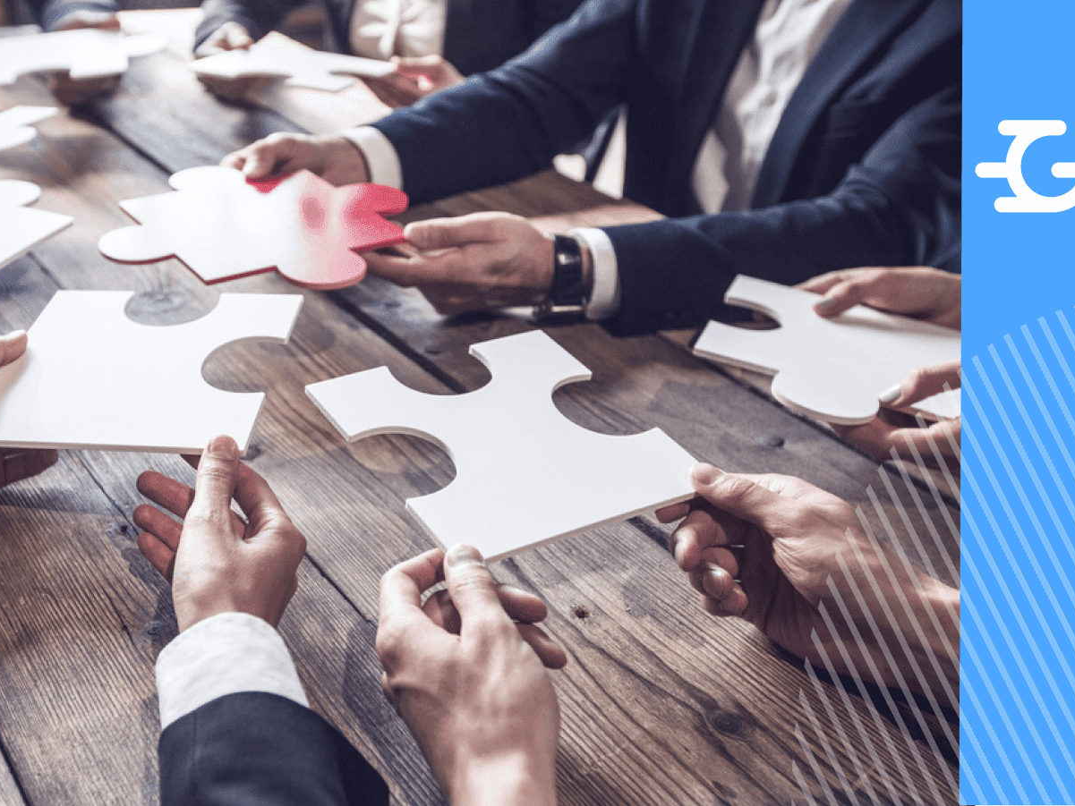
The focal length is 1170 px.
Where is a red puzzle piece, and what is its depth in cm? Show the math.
Pixel: (340, 228)
Endpoints: (280, 270), (400, 192)
Span in pixels = √((400 - 280)² + (270 - 192)²) = 143 px
True span ≈ 12.1 cm
Depth = focal length × true span / span in pixels = 1170 × 12.1 / 143 = 99.0 cm
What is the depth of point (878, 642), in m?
0.70
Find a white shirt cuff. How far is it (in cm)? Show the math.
Pixel: (223, 665)
Endpoints: (158, 678), (288, 651)
Span in pixels = √((288 - 158)² + (678 - 651)²) = 133 px
True span ≈ 7.1 cm
Depth = focal length × true span / span in pixels = 1170 × 7.1 / 133 = 62.5 cm
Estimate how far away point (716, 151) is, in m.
1.47
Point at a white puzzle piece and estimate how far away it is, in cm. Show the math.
Pixel: (515, 450)
Endpoints: (308, 394), (691, 496)
Span in pixels = √((691 - 308)² + (496 - 394)²) = 396 px
True span ≈ 26.1 cm
Depth = focal length × true span / span in pixels = 1170 × 26.1 / 396 = 77.1 cm
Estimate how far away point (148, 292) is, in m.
1.04
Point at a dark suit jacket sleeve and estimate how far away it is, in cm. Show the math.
Pixel: (806, 232)
Endpoints: (602, 325), (959, 168)
Span in pixels = √((959 - 602)² + (325 - 168)²) = 390 px
True span ≈ 36.9 cm
Depth = focal length × true span / span in pixels = 1170 × 36.9 / 390 = 110.7 cm
